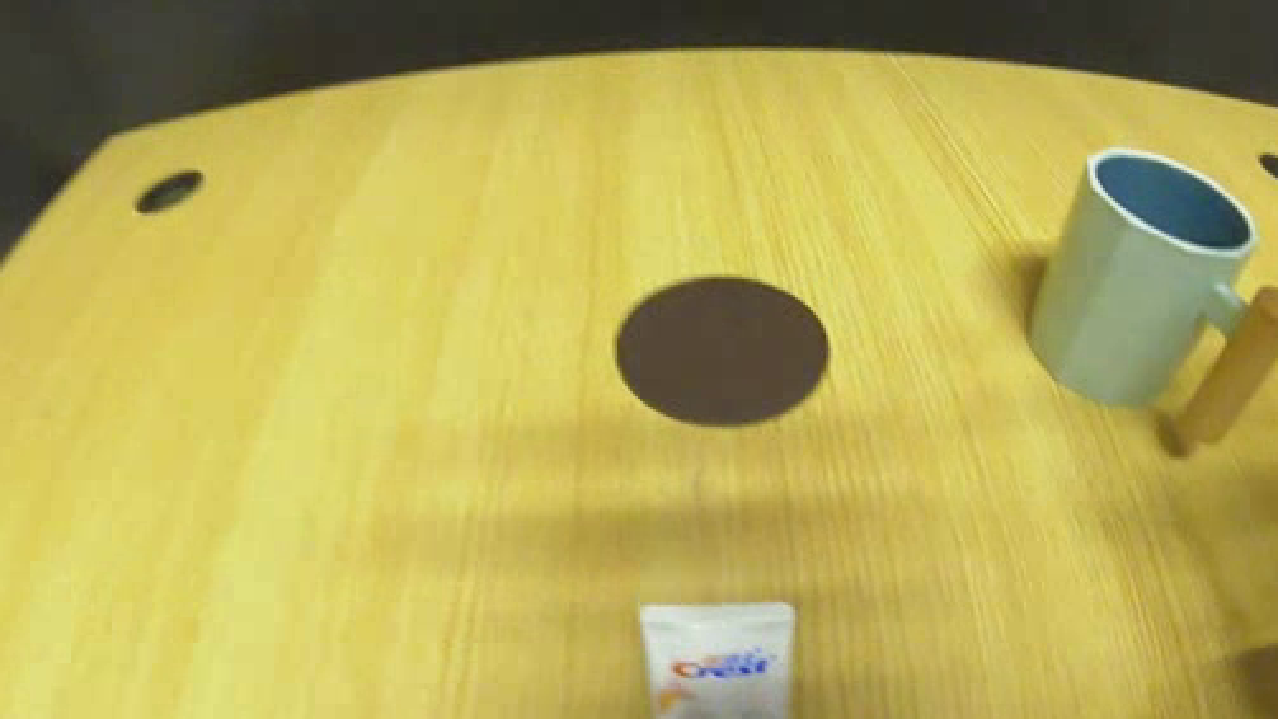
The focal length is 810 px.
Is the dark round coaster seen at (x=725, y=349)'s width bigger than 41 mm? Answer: Yes
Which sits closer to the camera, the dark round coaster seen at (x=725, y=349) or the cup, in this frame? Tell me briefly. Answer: The nearer one is the cup.
